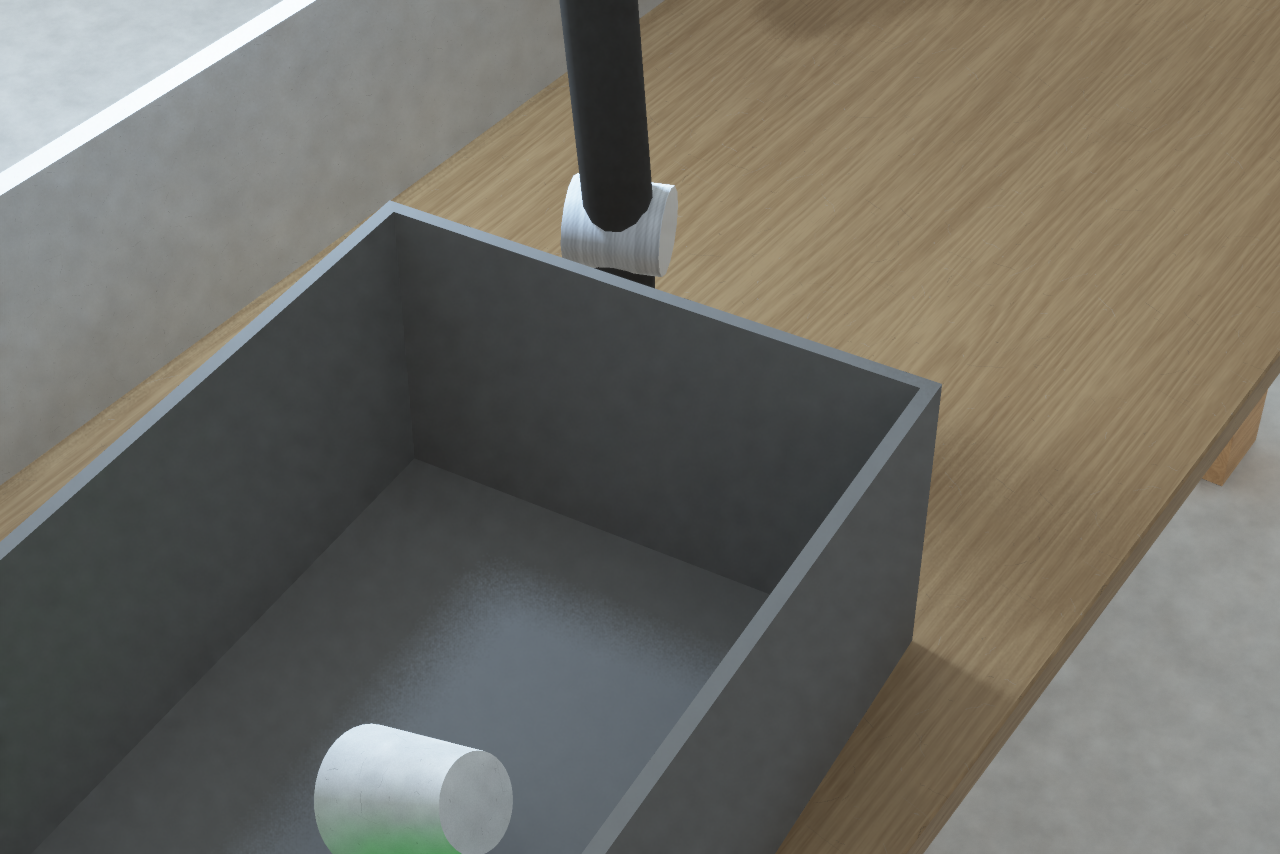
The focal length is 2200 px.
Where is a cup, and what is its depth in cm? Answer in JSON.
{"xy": [409, 795], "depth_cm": 123.9}
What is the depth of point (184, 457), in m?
1.33
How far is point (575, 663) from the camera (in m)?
1.44
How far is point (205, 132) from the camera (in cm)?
162.5
